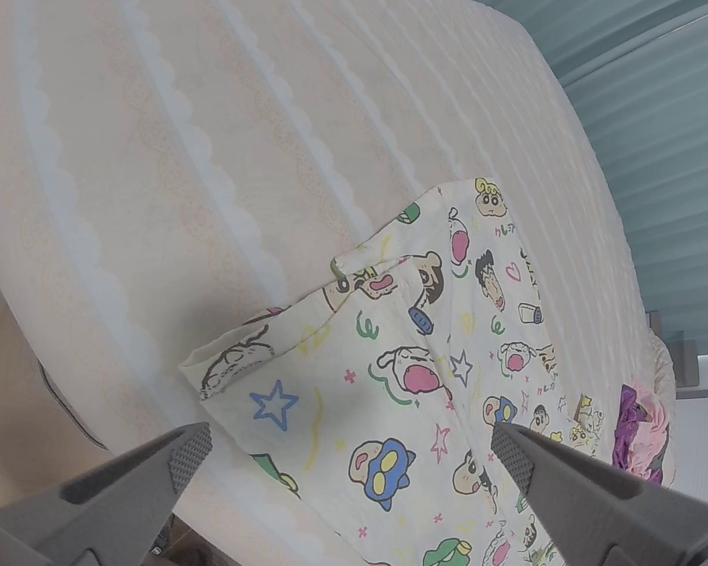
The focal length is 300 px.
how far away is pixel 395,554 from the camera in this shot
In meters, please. around 0.157 m
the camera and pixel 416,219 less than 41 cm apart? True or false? true
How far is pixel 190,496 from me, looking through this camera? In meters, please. around 0.118 m
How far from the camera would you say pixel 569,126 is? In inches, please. around 28.8 in
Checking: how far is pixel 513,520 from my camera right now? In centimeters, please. around 25.0 cm
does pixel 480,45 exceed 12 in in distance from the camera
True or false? true
